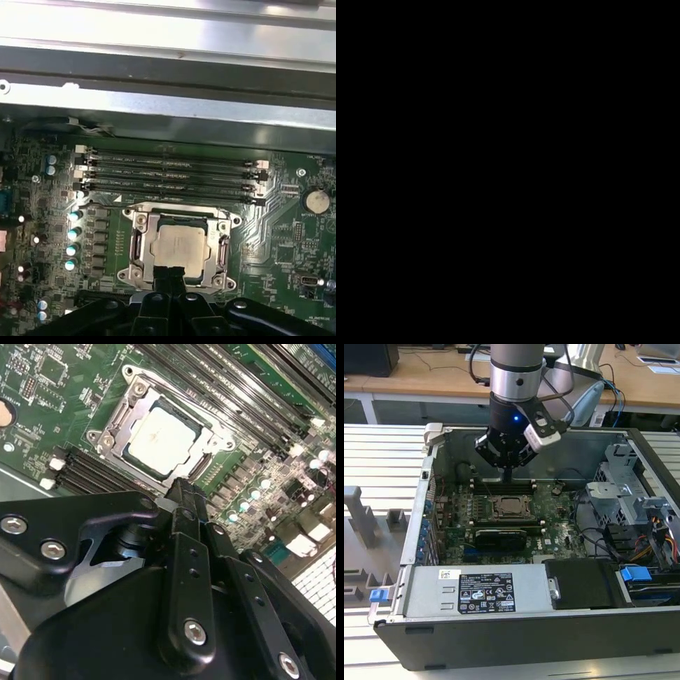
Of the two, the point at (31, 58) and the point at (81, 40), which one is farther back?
the point at (81, 40)
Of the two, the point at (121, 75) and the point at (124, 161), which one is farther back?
the point at (124, 161)
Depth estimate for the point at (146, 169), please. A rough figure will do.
24 cm
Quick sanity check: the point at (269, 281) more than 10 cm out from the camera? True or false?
true
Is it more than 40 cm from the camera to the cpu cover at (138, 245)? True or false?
false
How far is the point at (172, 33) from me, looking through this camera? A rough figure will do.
27 cm
